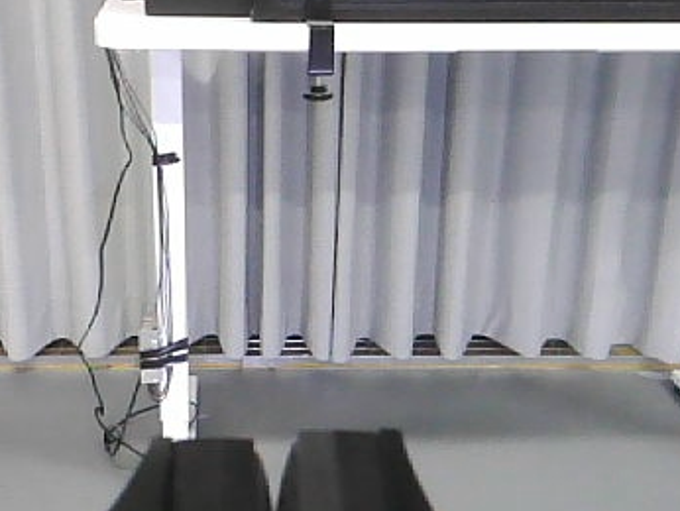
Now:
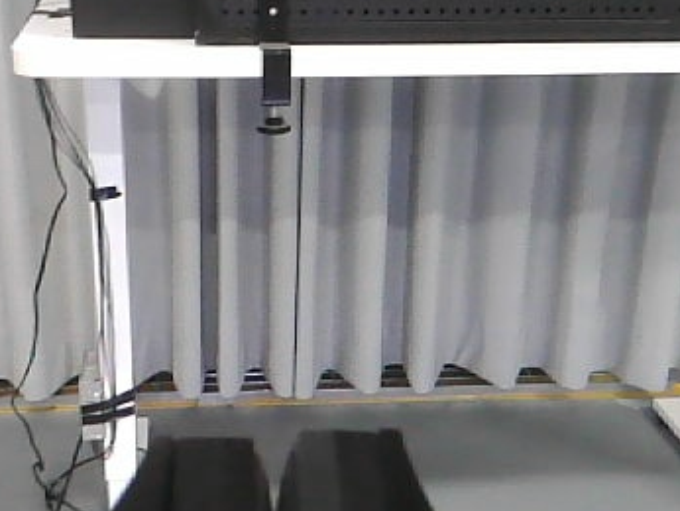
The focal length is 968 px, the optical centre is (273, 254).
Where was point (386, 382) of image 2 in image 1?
[417, 350]
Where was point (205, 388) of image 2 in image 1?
[248, 351]
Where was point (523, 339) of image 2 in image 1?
[548, 312]
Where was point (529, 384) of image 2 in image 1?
[554, 355]
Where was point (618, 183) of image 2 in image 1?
[640, 166]
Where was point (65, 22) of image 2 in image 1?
[137, 3]
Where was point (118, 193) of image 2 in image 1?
[178, 159]
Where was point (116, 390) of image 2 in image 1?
[173, 338]
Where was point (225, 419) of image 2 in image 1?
[266, 381]
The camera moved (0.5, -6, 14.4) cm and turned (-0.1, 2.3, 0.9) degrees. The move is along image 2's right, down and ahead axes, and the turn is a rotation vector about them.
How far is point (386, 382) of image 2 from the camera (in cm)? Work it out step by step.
Same point in image 1: (417, 350)
Lens distortion: small
Corrected for the turn = (417, 350) rotated by (0.1, -2.3, -0.9) degrees = (379, 346)
Parallax in y = 346 − 382 = -36 px
Pixels from centre = 346 − 254 = 92 px
Depth = (focal length × move down − pixels from centre × move ahead) / parallax = (968 × (-6) − 92 × 14.4) / (-36) = (-5808 − 1324.8) / (-36) = -7132.8 / (-36) = 198.1 cm
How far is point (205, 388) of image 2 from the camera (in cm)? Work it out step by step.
Same point in image 1: (248, 351)
Lens distortion: small
Corrected for the turn = (248, 351) rotated by (0.1, -2.3, -0.9) degrees = (211, 350)
Parallax in y = 350 − 388 = -38 px
Pixels from centre = 350 − 254 = 96 px
Depth = (focal length × move down − pixels from centre × move ahead) / parallax = (968 × (-6) − 96 × 14.4) / (-38) = (-5808 − 1382.4) / (-38) = -7190.4 / (-38) = 189.2 cm
